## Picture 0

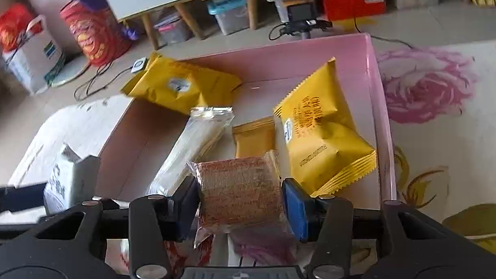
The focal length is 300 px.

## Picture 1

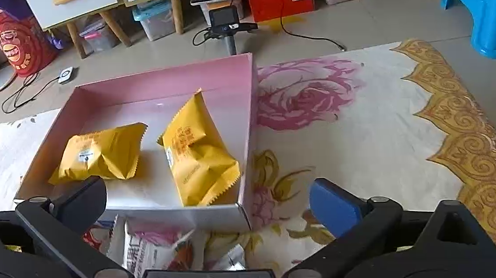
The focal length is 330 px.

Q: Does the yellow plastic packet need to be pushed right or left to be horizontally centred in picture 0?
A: Left.
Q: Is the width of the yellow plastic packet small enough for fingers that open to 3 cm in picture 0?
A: No.
